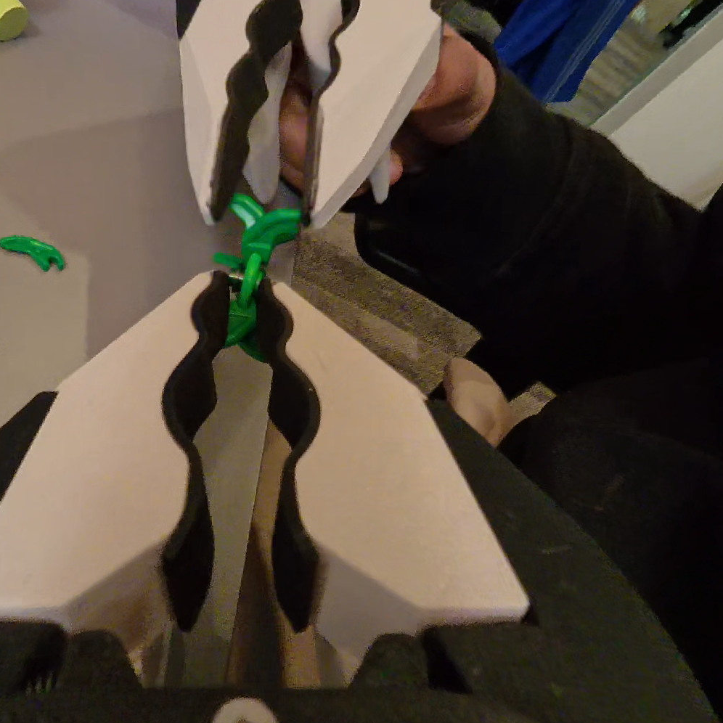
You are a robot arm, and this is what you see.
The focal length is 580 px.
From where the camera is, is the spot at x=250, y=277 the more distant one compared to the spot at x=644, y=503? nope
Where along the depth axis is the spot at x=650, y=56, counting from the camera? about 484.8 centimetres
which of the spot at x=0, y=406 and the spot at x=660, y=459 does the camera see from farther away the spot at x=660, y=459
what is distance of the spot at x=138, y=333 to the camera about 10.3 centimetres
